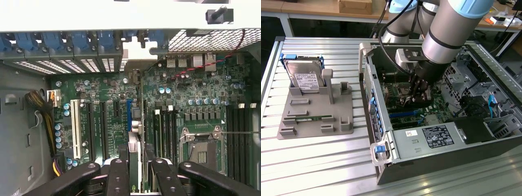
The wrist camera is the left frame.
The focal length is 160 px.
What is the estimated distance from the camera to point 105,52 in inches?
5.39

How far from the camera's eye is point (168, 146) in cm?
25.2

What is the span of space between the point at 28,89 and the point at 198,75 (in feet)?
0.793

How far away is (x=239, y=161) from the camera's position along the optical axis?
0.265 meters

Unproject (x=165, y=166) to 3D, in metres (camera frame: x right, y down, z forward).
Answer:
(0.022, 0.042, 0.102)

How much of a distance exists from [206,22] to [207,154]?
0.724ft

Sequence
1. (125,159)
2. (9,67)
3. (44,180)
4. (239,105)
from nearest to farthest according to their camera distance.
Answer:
(125,159) < (9,67) < (44,180) < (239,105)

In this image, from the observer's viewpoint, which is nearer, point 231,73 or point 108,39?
point 108,39

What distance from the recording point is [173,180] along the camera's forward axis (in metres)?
0.083

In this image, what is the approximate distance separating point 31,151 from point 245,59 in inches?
13.34

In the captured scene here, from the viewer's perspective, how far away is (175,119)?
24.9 cm

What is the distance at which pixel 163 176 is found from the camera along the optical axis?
0.289ft

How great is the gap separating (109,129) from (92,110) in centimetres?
3.8

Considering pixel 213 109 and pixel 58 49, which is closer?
pixel 58 49

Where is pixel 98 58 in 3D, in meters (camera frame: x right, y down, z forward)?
(-0.029, -0.038, 0.148)

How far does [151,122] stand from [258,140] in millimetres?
182

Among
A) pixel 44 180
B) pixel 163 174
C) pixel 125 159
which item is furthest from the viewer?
pixel 44 180

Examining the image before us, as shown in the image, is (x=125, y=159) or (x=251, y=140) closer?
(x=125, y=159)

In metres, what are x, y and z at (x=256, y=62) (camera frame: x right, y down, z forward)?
(0.202, -0.060, 0.253)

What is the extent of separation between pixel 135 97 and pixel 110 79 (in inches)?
1.84

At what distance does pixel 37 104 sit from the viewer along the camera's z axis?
17.1cm

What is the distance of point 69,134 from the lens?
241 mm

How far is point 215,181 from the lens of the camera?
8.5 cm
